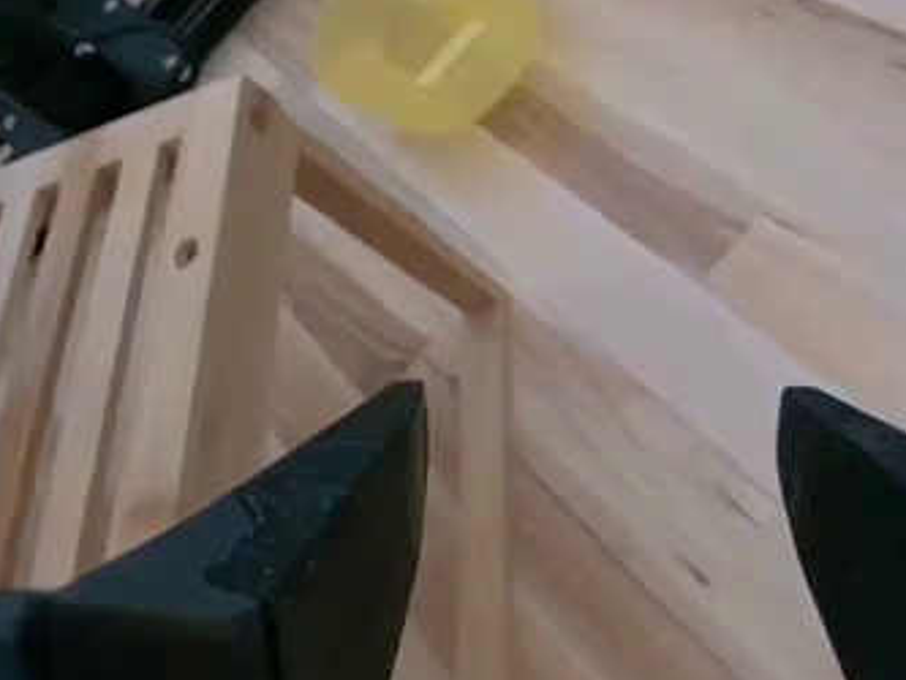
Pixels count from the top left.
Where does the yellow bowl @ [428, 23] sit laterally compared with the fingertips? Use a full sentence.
In the left-right direction, the yellow bowl @ [428, 23] is displaced from the claw by 6.5 centimetres left.
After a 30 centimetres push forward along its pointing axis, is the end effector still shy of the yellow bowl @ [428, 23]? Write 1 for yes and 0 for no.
1
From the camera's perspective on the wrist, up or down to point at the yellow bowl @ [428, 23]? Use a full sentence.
Aiming the end effector at the yellow bowl @ [428, 23] requires, in the camera image, a move up.
